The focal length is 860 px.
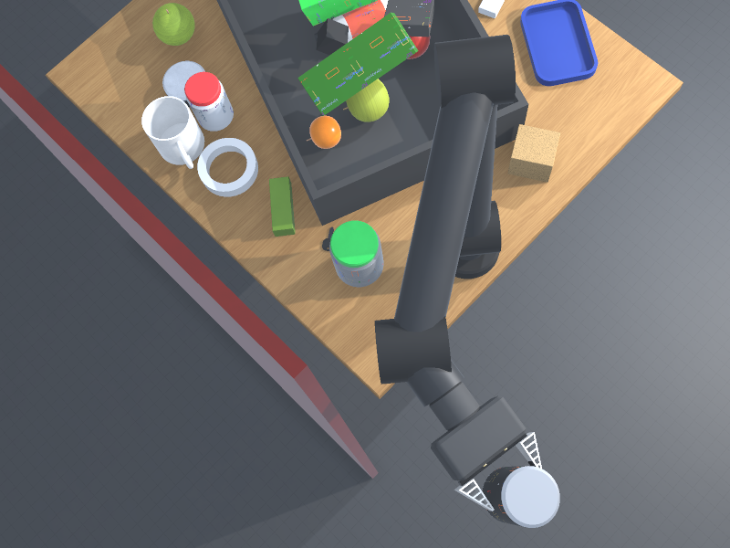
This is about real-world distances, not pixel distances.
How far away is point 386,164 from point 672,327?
3.640 feet

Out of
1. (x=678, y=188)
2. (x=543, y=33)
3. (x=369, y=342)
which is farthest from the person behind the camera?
(x=678, y=188)

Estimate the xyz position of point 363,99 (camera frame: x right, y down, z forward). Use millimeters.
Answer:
(-2, -311, 1527)

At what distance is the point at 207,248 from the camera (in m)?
2.35

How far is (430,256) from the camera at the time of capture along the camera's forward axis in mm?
1092

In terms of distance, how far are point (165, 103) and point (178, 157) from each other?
99 mm

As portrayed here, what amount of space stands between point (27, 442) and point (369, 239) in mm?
1299

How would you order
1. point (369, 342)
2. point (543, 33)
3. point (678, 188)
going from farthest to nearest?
point (678, 188) > point (543, 33) > point (369, 342)

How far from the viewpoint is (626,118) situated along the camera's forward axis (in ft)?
5.13

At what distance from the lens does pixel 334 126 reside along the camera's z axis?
5.058 feet

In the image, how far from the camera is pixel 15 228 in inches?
95.10

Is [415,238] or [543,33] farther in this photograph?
[543,33]

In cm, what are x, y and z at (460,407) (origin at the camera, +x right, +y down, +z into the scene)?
(12.2, 17.1, 109.8)

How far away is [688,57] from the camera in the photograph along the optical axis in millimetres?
2426

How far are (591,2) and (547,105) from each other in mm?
1087

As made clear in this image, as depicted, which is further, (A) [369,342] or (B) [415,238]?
(A) [369,342]

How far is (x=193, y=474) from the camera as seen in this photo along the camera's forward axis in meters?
2.17

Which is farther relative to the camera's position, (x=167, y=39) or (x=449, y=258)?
(x=167, y=39)

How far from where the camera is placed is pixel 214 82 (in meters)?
1.53

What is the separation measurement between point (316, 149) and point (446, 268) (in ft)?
1.89

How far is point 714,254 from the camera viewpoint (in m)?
2.24

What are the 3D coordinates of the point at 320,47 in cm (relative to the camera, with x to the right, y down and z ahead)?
(-8.1, -41.6, 157.3)

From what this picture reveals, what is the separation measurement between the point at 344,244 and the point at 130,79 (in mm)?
595
